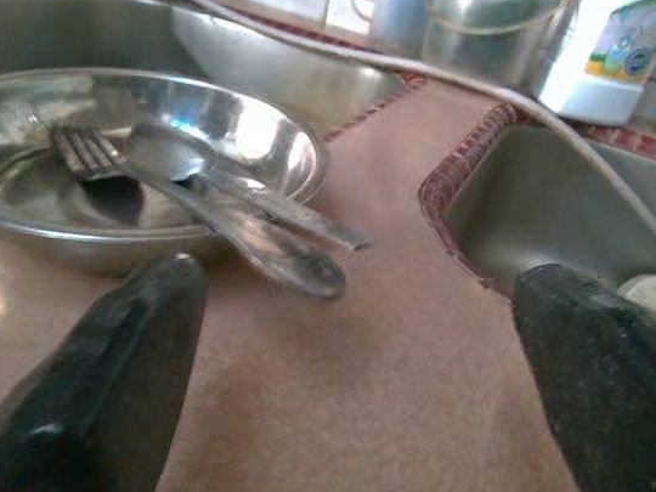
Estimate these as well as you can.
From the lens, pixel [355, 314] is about 0.156 m away.
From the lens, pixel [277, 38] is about 0.517 m away.
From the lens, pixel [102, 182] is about 0.194 m away.
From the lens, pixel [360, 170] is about 0.253 m away.
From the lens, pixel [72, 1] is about 0.528 m away.
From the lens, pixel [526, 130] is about 0.423 m away.
